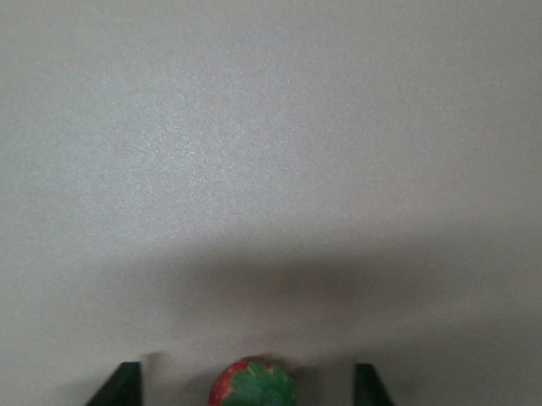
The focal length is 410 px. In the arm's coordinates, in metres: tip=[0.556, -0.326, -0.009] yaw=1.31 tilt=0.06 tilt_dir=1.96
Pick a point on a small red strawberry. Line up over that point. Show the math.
Small red strawberry: pixel (252, 397)
Spot straight below the gripper: (247, 376)
Error right in the picture ≈ 0.002 m
Error up in the picture ≈ 0.004 m
Picture right, in the arm's axes = (cos(yaw), sin(yaw)) = (cos(1.31), sin(1.31)) = (0.258, 0.966)
Picture up, in the arm's axes = (-sin(yaw), cos(yaw)) = (-0.966, 0.258)
Move = error right × picture right + error up × picture up = 0.002 × (0.258, 0.966) + 0.004 × (-0.966, 0.258) = (-0.003, 0.003) m
New position = tip + move = (0.556, -0.326) + (-0.003, 0.003) = (0.553, -0.323) m
Length of the move = √((-0.003)² + 0.003²) = 0.004 m
Already lined up (within 0.02 m)? 0.004 < 0.02, so yes
